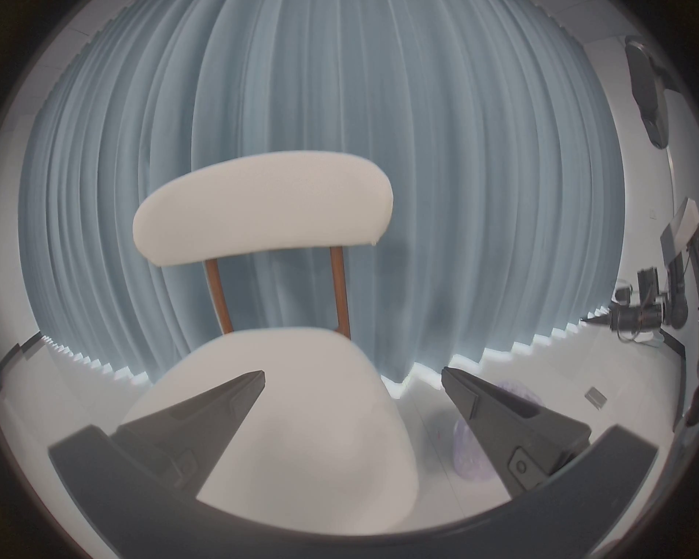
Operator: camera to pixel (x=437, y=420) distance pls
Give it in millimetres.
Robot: 542 millimeters
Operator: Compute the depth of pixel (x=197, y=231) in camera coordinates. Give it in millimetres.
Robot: 294 millimeters
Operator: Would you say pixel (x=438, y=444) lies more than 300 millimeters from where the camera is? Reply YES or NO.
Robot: YES
